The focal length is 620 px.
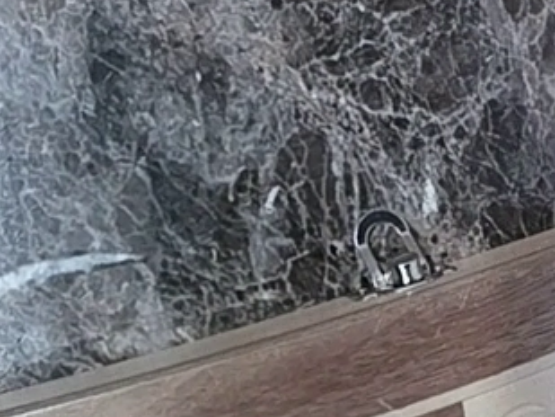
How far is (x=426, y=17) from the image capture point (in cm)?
15.6

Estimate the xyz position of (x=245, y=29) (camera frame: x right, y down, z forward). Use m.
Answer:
(-0.007, -0.045, 0.151)

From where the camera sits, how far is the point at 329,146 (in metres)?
0.152

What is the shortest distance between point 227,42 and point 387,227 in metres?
0.061

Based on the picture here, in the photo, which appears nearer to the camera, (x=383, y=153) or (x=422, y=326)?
(x=422, y=326)

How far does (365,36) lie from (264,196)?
0.161 ft

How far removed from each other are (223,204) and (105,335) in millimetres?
44

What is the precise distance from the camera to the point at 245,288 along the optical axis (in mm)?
149

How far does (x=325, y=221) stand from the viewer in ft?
0.498

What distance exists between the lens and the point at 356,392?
12.6 centimetres

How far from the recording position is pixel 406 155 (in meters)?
0.154

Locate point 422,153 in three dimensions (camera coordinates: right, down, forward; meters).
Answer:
(0.037, -0.014, 0.155)

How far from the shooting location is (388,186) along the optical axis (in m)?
0.154

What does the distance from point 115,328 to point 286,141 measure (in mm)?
62

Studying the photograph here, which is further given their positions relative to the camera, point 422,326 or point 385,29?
point 385,29

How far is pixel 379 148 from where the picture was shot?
15.4 cm

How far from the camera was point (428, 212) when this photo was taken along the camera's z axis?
0.508ft

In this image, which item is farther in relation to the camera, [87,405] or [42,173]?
[42,173]

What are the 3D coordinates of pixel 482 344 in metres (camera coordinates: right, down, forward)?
(0.046, 0.029, 0.130)

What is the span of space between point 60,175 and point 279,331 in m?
0.066
